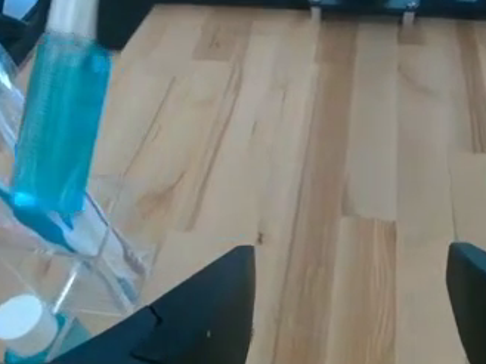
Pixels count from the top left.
Pushing the bottle @ (68, 82) leftward: does that bring it nearer the image centre? no
If the gripper sweeps from the far right of the camera view to the far left, does it pass the bottle @ (68, 82) before or after passing its current position? after
